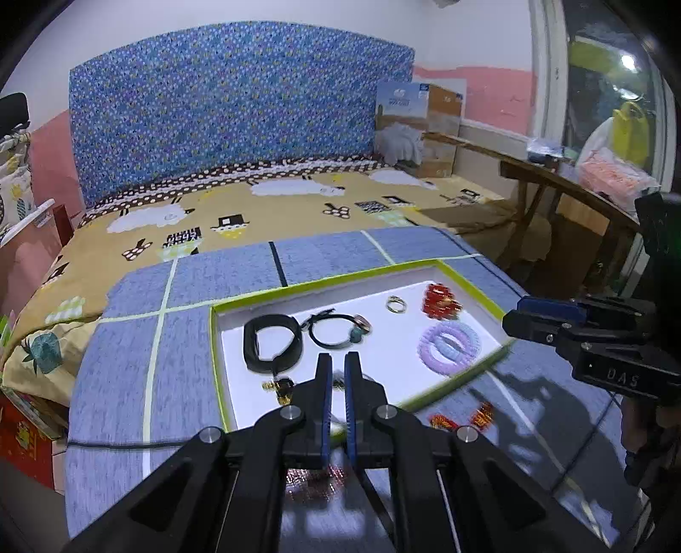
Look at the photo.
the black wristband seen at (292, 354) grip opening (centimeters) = 5
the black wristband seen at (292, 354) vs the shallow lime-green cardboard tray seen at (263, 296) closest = black wristband
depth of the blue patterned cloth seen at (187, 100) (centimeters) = 82
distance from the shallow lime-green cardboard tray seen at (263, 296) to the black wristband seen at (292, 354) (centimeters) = 7
